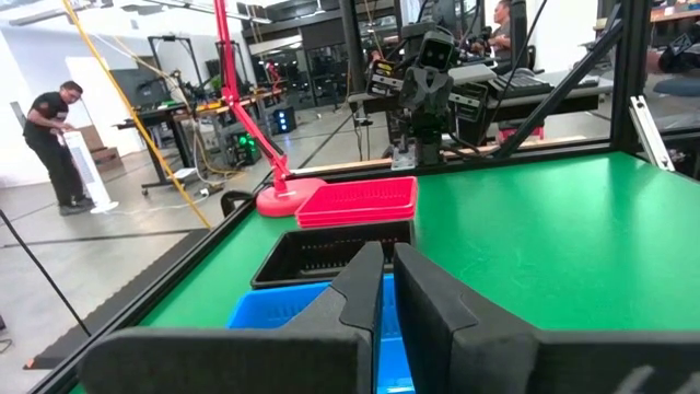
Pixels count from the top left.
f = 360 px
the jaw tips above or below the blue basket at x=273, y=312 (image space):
above
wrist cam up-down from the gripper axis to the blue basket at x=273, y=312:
5.6 inches down
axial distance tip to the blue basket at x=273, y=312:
6.3 inches
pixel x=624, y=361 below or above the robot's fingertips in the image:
below
